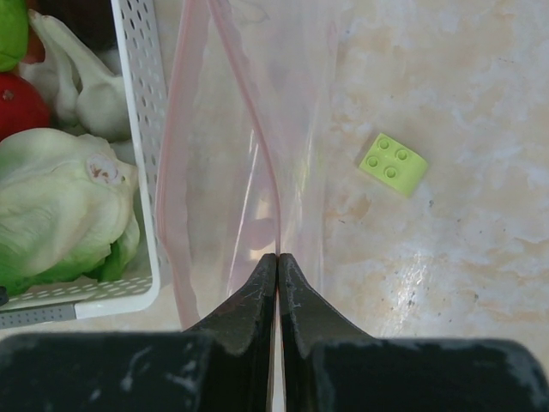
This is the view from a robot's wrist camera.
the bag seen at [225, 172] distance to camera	0.327 m
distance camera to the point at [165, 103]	0.323 m
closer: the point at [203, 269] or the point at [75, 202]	The point at [75, 202]
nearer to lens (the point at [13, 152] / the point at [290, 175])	The point at [13, 152]
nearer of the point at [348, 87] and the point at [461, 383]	The point at [461, 383]
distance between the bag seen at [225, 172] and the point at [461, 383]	0.306 m
